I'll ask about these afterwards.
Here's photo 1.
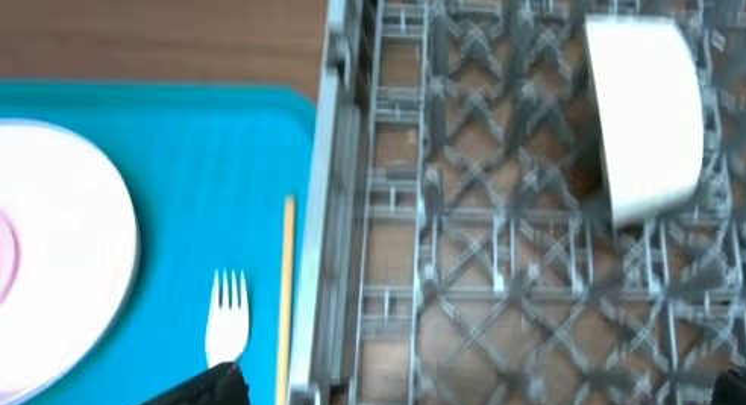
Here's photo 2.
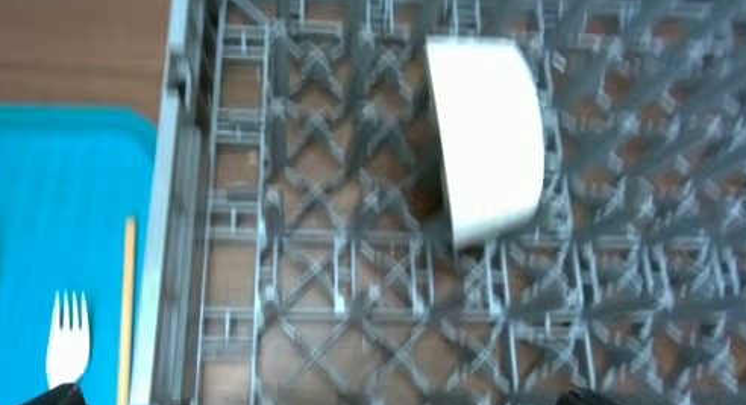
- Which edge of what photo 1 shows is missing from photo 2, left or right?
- left
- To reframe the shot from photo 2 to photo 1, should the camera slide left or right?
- left
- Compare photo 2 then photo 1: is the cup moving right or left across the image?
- right
